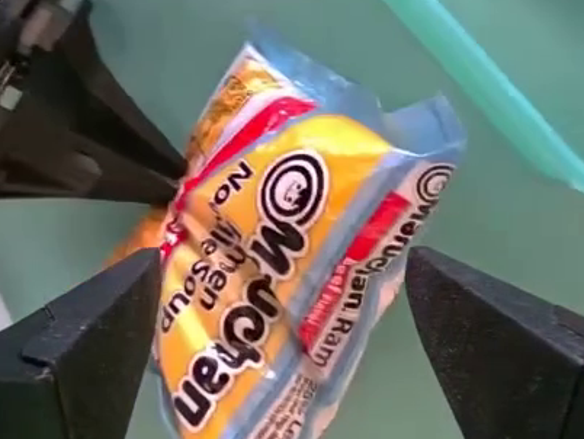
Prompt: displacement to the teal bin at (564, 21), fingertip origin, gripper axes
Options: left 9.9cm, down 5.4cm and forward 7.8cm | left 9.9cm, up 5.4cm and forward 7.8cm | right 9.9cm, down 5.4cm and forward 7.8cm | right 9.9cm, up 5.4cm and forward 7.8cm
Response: right 9.9cm, up 5.4cm and forward 7.8cm

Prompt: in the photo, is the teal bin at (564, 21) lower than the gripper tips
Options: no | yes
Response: no

